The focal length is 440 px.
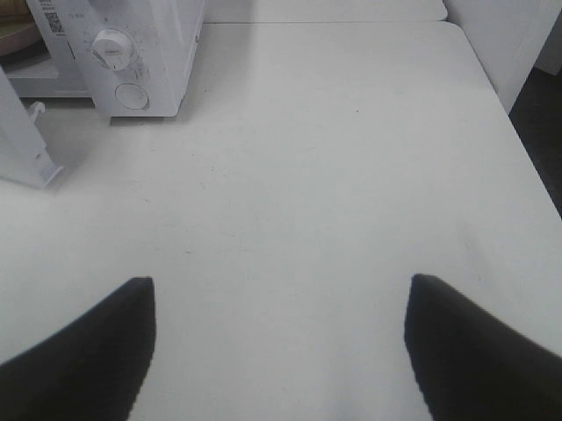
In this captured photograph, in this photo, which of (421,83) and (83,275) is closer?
(83,275)

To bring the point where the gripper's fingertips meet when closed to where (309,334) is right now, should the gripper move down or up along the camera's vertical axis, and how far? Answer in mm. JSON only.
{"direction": "down", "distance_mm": 84}

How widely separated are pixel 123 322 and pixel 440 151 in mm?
467

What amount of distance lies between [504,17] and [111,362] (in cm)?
62.3

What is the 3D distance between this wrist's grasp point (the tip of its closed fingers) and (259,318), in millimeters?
261

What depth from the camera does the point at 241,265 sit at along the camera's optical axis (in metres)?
0.404

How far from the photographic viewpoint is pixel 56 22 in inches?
16.95

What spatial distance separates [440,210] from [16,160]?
1.393 ft

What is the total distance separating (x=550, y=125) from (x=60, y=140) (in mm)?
1713

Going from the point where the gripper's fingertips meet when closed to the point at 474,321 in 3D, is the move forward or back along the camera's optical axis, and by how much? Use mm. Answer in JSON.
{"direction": "back", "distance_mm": 29}

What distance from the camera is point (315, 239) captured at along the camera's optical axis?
1.384ft

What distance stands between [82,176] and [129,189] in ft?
0.194

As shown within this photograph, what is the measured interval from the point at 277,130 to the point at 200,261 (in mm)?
196

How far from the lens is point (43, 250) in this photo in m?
0.417

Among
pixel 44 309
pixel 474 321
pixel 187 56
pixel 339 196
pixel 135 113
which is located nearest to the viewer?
pixel 474 321

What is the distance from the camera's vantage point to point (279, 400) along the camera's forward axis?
32.8 centimetres

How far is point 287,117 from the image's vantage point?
542 millimetres

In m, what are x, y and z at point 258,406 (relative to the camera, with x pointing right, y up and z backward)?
(-0.016, -0.157, -0.326)

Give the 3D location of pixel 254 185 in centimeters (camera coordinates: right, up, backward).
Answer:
(-2.9, 0.9, -46.8)

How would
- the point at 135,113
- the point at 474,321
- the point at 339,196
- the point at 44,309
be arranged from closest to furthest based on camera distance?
the point at 474,321 < the point at 44,309 < the point at 339,196 < the point at 135,113

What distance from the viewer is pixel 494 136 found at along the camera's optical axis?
20.48 inches

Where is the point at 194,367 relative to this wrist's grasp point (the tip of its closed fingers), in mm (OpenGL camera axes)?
(-68, -105, -224)

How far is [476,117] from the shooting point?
54.4cm

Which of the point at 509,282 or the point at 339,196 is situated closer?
the point at 509,282

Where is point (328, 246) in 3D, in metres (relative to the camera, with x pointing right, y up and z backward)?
(0.046, -0.050, -0.417)

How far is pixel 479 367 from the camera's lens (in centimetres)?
8.5

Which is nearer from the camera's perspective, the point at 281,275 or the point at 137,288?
the point at 137,288
